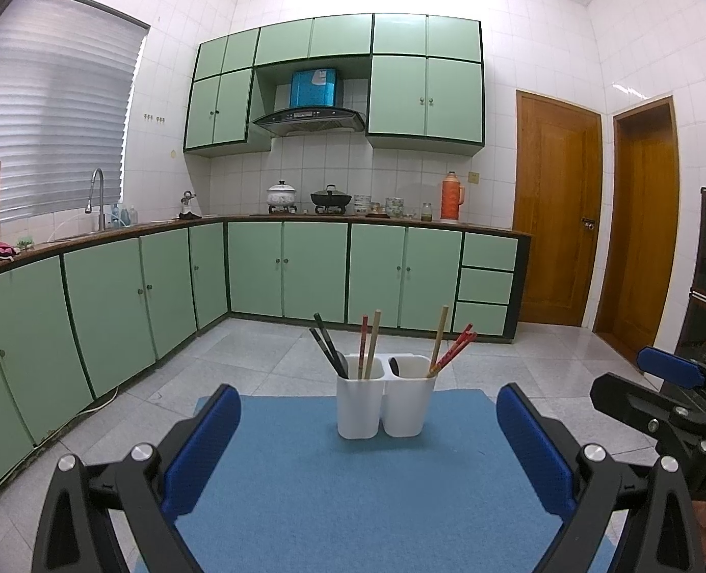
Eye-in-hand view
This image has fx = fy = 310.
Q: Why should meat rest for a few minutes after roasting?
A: Resting helps the meat keep more of its juices when it is cut.
Q: I'd like the distance from the camera to the blue mat @ (x=357, y=517). (Unit: m) Use a full sentence.
A: The distance from the camera to the blue mat @ (x=357, y=517) is 0.31 m.
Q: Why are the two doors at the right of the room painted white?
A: They aren't white; they're brown.
Q: What distance is the white two-compartment utensil holder @ (x=390, y=400) from the camera at? (Unit: m) Use a full sentence.
A: The white two-compartment utensil holder @ (x=390, y=400) sits 0.45 m from the camera.
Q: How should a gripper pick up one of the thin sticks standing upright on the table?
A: Pinch it gently near its upper end and lift it straight up so the others stay in place.
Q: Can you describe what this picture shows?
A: A robot gripper is over a blue surface with white cups of chopstick-like sticks, in a kitchen with green cabinets, a stove and a sink.
